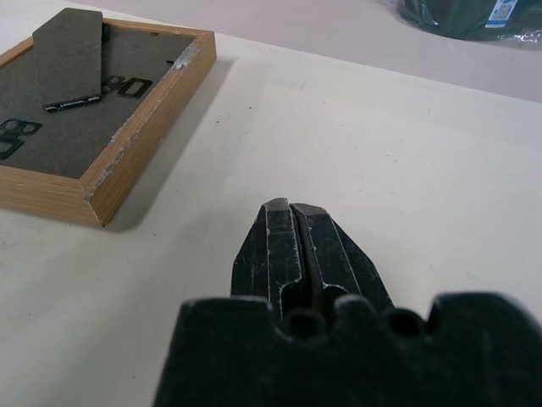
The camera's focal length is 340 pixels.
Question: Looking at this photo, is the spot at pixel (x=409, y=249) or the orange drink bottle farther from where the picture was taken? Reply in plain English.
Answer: I don't see an orange drink bottle.

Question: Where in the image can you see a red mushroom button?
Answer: There isn't a red mushroom button in this view.

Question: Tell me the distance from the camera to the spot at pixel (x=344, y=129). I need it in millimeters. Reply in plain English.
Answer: Somewhere near 190 millimetres.

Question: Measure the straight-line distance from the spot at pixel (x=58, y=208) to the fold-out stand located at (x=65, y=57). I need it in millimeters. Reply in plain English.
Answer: roughly 104 millimetres

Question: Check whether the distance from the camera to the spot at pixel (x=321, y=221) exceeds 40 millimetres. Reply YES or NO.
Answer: YES

